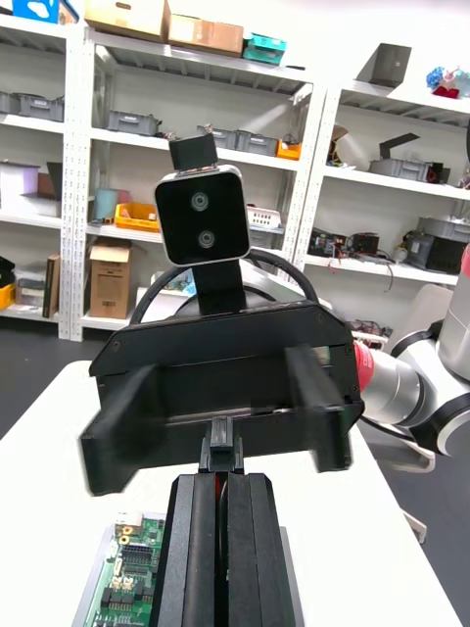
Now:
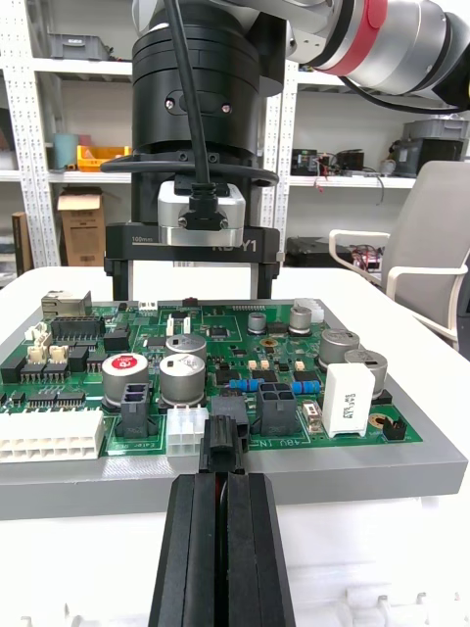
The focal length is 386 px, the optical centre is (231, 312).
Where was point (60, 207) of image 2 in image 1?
[92, 256]
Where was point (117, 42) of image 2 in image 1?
[166, 116]
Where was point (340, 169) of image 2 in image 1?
[354, 252]
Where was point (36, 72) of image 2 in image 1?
[92, 139]
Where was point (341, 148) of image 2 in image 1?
[358, 230]
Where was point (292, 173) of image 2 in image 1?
[308, 253]
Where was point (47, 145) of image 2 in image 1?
[90, 199]
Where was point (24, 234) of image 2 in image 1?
[56, 276]
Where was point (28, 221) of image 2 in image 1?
[61, 264]
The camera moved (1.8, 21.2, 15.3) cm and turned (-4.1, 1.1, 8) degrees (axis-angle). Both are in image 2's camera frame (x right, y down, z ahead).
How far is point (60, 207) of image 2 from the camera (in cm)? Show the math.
Same point in image 1: (92, 256)
Lens distortion: small
Without the rotation = (92, 256) rotated by (4.1, -1.1, -8) degrees = (73, 248)
Shift in y = 248 − 207 = 41 px
Pixels from centre = 248 − 312 = -64 px
Depth = (focal length × move down − pixels from centre × move ahead) / shift = (386 × 21.2 − (-64) × 15.3) / 41 = (8183.2 − (-979.2)) / 41 = 9162.4 / 41 = 223.5 cm
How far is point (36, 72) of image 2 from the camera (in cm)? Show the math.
Same point in image 1: (92, 139)
Lens distortion: small
Without the rotation = (92, 139) rotated by (4.1, -1.1, -8) degrees = (53, 126)
Shift in y = 126 − 72 = 54 px
Pixels from centre = 126 − 312 = -186 px
Depth = (focal length × move down − pixels from centre × move ahead) / shift = (386 × 21.2 − (-186) × 15.3) / 54 = (8183.2 − (-2845.8)) / 54 = 11029 / 54 = 204.2 cm
